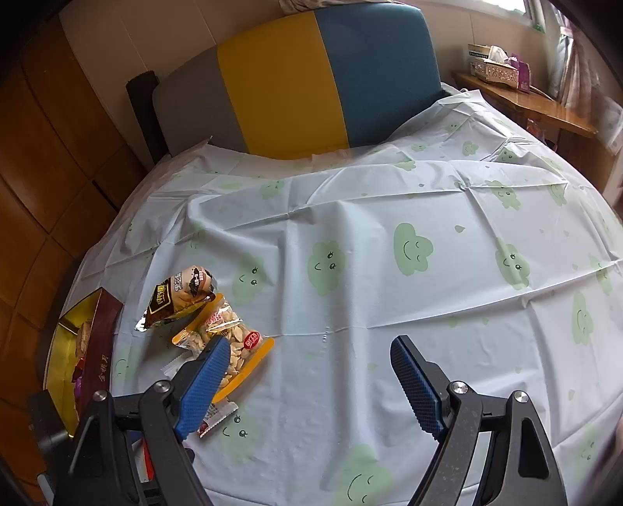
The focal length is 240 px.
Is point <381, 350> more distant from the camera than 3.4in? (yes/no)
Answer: yes
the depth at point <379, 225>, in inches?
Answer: 10.5
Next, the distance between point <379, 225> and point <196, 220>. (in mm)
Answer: 285
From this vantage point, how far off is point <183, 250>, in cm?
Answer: 34.0
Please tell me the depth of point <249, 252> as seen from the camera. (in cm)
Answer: 29.4
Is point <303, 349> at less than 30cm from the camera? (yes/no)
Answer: yes
